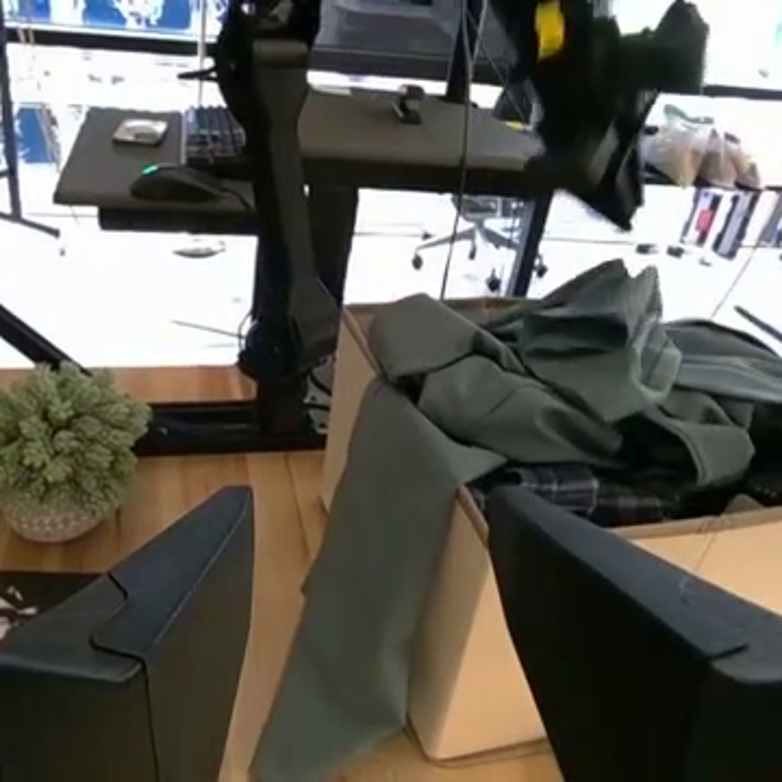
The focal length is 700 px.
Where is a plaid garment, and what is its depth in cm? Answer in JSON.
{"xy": [613, 502], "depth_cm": 40.7}
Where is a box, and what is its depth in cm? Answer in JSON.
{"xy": [778, 555], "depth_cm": 43.2}
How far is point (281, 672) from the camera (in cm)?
52.4
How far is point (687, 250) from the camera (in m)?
3.868
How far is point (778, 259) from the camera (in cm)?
400.7
